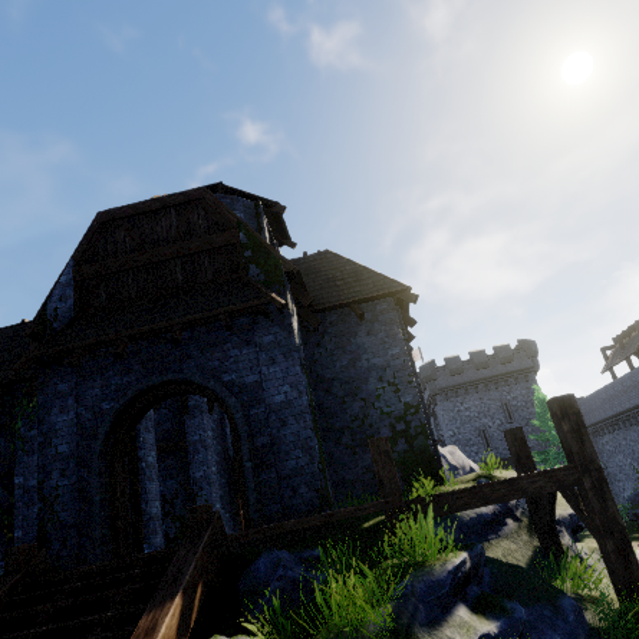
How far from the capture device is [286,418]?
10157mm

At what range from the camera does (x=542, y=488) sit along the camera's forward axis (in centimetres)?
651

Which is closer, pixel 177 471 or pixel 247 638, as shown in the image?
pixel 247 638

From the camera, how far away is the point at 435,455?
503 inches

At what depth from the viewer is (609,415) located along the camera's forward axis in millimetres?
38606

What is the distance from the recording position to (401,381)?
43.3 feet

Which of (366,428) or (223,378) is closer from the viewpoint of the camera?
(223,378)

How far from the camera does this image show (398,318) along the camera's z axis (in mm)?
14601

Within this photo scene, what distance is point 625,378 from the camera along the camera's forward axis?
35363 millimetres

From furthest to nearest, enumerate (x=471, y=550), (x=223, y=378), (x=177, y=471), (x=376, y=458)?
(x=177, y=471)
(x=223, y=378)
(x=376, y=458)
(x=471, y=550)

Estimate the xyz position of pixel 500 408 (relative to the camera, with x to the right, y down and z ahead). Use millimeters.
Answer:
(17681, 8793, 43319)

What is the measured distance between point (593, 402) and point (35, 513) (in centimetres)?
4384

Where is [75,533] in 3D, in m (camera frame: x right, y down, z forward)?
(-5.27, 4.67, 9.83)

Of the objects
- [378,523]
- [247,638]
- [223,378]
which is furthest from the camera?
[223,378]

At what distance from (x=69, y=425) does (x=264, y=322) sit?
513 centimetres

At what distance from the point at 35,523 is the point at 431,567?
12.5 m

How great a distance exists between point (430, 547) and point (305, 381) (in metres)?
5.68

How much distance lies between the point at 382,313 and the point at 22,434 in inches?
452

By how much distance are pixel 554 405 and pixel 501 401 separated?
130ft

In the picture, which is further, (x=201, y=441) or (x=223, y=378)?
(x=201, y=441)

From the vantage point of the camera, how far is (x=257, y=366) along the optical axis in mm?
10790

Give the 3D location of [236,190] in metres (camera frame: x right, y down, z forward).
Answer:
(-2.98, -4.60, 17.39)

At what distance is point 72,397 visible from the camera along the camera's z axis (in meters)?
11.1
